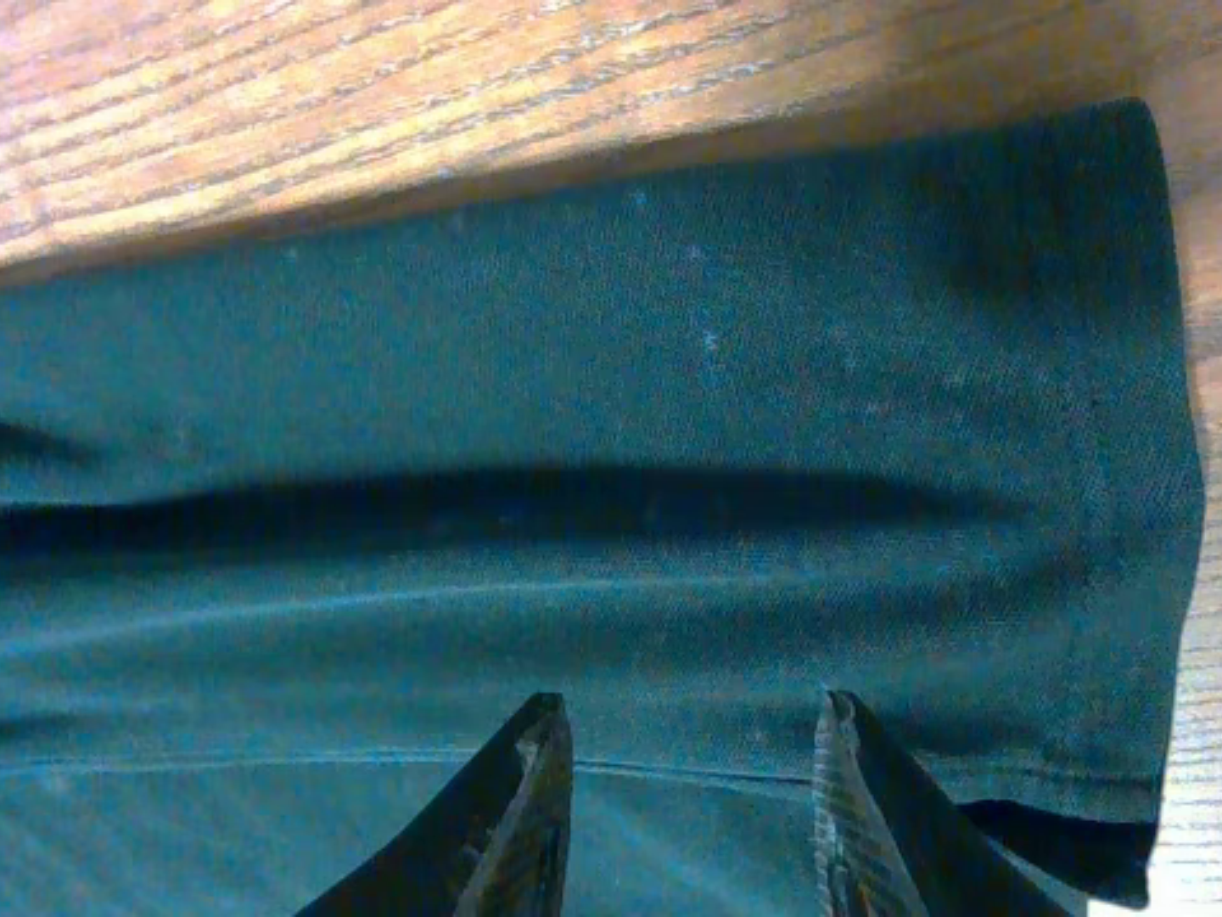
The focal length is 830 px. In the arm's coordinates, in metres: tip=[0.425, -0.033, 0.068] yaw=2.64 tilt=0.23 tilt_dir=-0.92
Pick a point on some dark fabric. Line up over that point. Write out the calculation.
Dark fabric: pixel (678, 447)
Where the gripper would land: (775, 508)
Error right in the picture: about -0.021 m
Error up in the picture: about 0.010 m
Picture right, in the arm's axes = (cos(yaw), sin(yaw)) = (cos(2.64), sin(2.64)) = (-0.877, 0.481)
Picture up, in the arm's axes = (-sin(yaw), cos(yaw)) = (-0.481, -0.877)
Move = error right * picture right + error up * picture up = -0.021 * (-0.877, 0.481) + 0.010 * (-0.481, -0.877) = (0.014, -0.019) m
Goal = tip + move = (0.425, -0.033) + (0.014, -0.019) = (0.439, -0.052) m
Distance to move = sqrt(0.014^2 + (-0.019)^2) = 0.024 m
Lined up already (within 0.02 m)? 0.024 >= 0.02, so no
